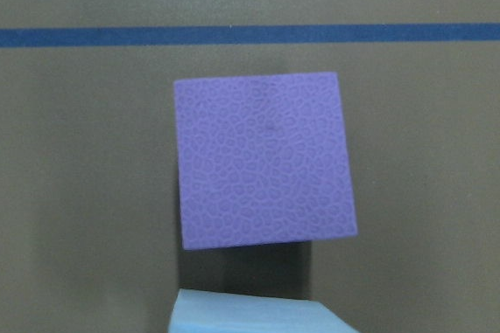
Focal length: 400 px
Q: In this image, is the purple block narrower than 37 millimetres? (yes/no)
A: No.
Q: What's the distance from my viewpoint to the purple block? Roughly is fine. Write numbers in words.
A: One hundred forty-two millimetres.
